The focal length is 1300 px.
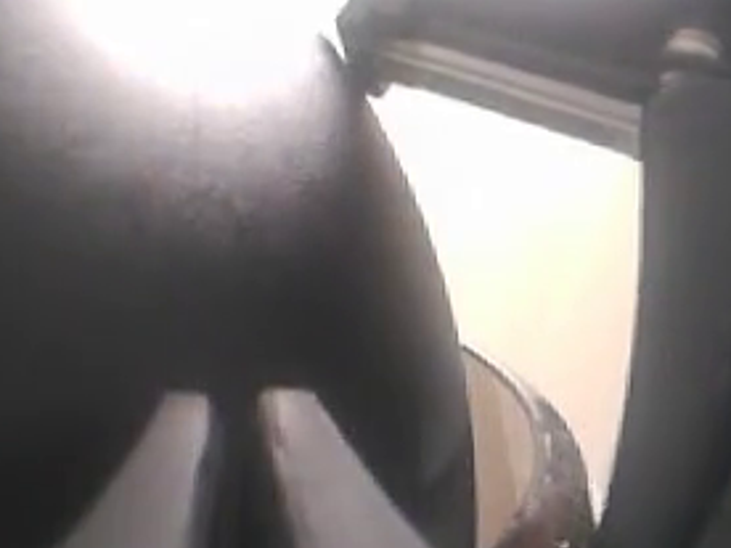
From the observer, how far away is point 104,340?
5.00 inches

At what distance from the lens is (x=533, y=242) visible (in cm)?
74.8

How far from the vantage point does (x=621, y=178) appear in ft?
2.694

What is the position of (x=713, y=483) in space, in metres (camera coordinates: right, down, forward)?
(0.038, 0.023, 0.150)

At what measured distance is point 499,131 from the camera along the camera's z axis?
0.792 meters

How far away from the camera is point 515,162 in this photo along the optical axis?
2.566 ft

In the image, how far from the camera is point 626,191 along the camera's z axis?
81.5 cm

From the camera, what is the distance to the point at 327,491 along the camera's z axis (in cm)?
9.7

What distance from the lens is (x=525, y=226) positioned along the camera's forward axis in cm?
75.3

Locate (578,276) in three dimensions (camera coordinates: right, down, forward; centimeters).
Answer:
(11.9, 0.1, 74.9)

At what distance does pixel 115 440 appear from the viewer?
126 mm
